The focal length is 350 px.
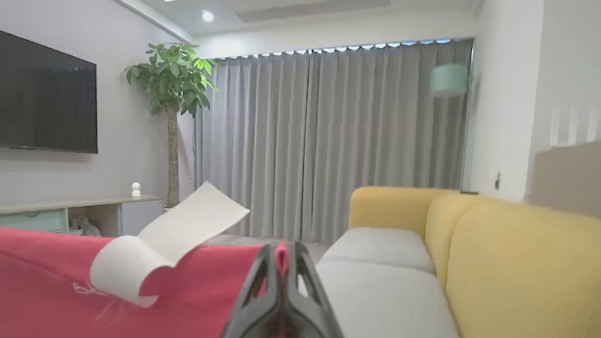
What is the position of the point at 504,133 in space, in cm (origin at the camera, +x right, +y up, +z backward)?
(111.6, 18.7, -202.3)

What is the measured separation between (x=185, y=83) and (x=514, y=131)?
8.848 feet

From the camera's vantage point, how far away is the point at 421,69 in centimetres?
349.8

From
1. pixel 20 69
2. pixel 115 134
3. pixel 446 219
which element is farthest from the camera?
pixel 115 134

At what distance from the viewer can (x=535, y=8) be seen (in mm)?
1691

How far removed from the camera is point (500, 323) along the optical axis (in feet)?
2.24

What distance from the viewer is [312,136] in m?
3.78

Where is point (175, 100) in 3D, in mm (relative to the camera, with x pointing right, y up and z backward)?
(-1206, 648, -3438)

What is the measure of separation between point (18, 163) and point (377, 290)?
244.0 cm

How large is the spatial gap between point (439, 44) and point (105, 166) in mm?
3152

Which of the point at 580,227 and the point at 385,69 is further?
the point at 385,69

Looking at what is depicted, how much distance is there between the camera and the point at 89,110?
2.70 m

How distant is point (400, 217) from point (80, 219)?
246.5 cm

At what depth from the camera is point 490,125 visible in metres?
2.37

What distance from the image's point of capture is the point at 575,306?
1.499ft

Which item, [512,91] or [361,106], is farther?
[361,106]

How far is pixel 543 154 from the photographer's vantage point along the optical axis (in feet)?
4.83

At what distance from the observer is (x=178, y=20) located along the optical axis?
12.568 feet

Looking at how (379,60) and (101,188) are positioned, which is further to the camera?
(379,60)

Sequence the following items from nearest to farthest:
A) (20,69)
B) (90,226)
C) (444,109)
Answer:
1. (20,69)
2. (90,226)
3. (444,109)

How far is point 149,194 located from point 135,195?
0.908ft

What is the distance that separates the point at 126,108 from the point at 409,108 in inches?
102.27

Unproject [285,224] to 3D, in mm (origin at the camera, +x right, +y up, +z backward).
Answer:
(-169, -612, -3828)
